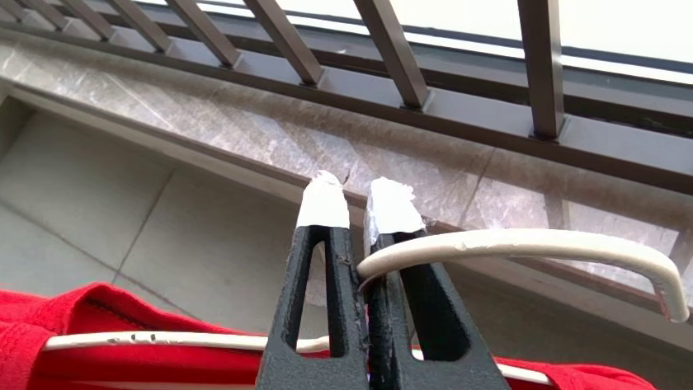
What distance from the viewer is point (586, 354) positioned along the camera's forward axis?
63.1 centimetres

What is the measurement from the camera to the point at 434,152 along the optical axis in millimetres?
608

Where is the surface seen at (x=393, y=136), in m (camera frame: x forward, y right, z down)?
(0.637, 0.054, -0.069)

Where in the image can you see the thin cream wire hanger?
(523, 245)

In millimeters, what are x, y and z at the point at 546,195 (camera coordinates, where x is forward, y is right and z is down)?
(538, 195, 1)

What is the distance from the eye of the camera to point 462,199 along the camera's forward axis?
57.1cm

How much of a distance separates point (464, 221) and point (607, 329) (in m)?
0.23

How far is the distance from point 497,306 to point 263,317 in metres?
0.35

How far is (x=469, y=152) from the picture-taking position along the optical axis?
0.59 meters

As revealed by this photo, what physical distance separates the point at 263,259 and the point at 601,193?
49.9 centimetres

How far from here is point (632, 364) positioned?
620 millimetres

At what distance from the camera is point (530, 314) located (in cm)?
66.4

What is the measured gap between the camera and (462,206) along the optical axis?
1.860 ft

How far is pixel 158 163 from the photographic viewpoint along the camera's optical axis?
101.4 cm
